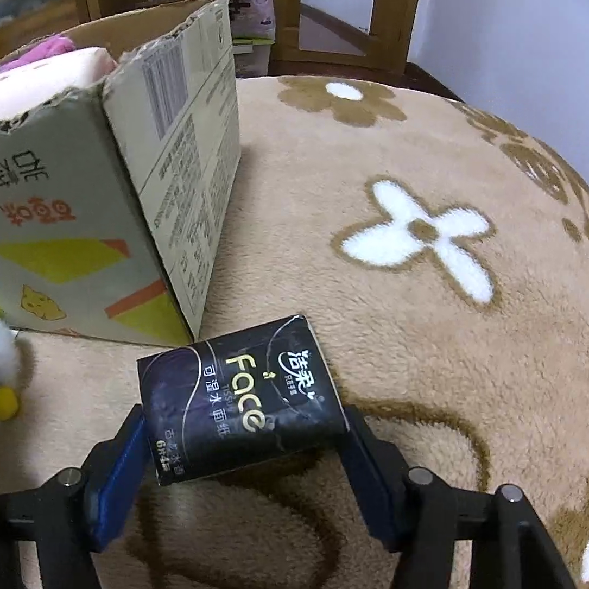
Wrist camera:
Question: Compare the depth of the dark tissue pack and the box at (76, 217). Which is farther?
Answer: The dark tissue pack

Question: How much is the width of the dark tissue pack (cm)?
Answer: About 6.1 centimeters

